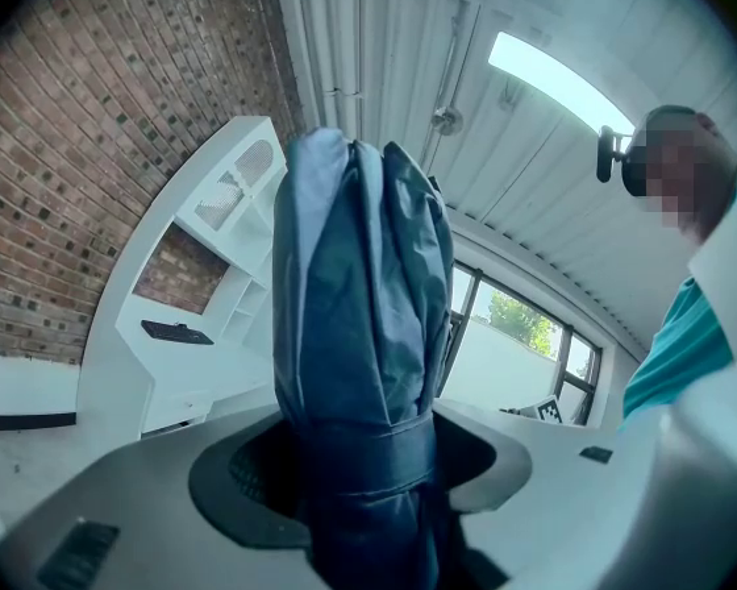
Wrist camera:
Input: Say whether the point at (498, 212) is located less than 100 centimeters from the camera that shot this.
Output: no
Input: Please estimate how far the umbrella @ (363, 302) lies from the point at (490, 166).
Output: ~208 centimeters
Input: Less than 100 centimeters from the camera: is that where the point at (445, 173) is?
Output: no
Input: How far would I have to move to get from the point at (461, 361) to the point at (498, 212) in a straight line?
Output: ~168 centimeters
